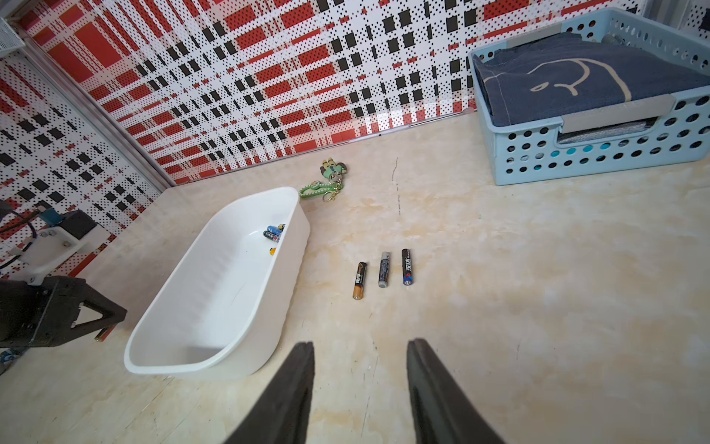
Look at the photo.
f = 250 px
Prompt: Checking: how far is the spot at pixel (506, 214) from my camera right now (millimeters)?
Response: 297

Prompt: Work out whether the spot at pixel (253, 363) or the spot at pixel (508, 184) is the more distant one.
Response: spot at pixel (508, 184)

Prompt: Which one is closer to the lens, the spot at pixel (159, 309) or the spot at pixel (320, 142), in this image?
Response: spot at pixel (159, 309)

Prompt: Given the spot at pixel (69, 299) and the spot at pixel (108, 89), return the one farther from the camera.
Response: spot at pixel (108, 89)

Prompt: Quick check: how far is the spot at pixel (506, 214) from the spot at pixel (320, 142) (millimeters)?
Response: 501

